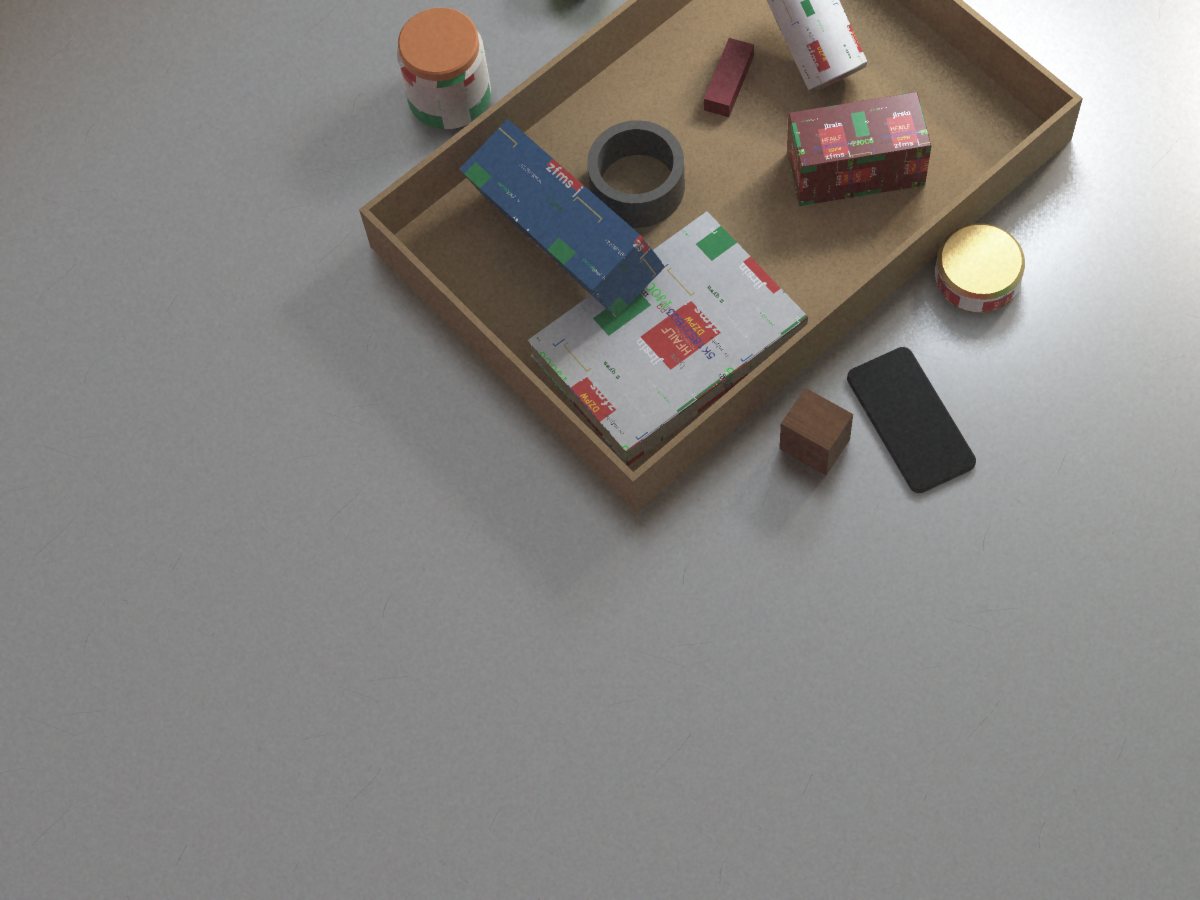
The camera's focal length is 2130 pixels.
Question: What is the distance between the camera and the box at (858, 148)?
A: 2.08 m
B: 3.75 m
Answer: A

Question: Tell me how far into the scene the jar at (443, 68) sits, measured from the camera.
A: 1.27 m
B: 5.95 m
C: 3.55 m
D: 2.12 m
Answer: D

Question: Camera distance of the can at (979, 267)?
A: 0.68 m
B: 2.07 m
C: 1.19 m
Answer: B

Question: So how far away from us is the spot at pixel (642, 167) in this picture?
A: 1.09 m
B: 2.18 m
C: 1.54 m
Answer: B

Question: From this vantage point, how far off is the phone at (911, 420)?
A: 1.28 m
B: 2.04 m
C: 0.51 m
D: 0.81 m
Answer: B

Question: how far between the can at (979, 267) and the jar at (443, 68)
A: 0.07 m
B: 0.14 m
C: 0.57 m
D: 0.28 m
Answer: C

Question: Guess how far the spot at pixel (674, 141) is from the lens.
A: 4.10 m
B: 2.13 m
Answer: B

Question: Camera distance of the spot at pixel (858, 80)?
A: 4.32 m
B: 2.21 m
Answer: B

